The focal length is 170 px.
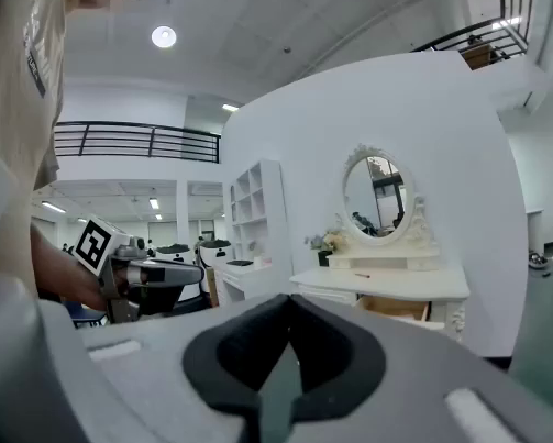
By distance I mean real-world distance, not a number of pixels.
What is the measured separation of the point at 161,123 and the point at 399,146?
4.55 meters

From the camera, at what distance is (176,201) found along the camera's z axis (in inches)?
117.32

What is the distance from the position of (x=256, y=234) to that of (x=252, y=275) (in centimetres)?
66.5

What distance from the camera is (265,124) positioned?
207.8cm

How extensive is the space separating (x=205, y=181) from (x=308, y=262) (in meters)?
2.82

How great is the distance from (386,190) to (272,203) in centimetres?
111.2

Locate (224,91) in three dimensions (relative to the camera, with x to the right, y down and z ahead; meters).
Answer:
(-1.496, -3.569, 3.798)

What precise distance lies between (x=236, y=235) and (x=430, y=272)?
219.7 cm

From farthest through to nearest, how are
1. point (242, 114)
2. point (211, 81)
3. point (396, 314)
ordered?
point (211, 81), point (242, 114), point (396, 314)

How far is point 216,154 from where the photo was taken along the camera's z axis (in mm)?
3620

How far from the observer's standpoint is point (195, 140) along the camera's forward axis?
335.5 centimetres

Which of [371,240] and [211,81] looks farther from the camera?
[211,81]

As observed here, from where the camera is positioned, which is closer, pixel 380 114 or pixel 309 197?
pixel 380 114

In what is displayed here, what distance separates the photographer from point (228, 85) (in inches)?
146.85

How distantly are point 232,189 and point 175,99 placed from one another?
357.3 cm

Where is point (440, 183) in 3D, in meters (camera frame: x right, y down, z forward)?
(0.944, -0.214, 0.691)

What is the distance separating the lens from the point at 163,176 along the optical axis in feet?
9.38

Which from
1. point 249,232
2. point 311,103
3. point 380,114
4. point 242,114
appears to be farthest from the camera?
point 242,114

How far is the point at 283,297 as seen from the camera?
0.10 meters

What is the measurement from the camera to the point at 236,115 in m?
2.82

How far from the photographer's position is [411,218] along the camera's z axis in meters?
0.83

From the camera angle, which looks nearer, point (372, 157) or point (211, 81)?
point (372, 157)

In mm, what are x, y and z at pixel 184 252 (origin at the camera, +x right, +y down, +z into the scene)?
(-1393, 470, 2349)
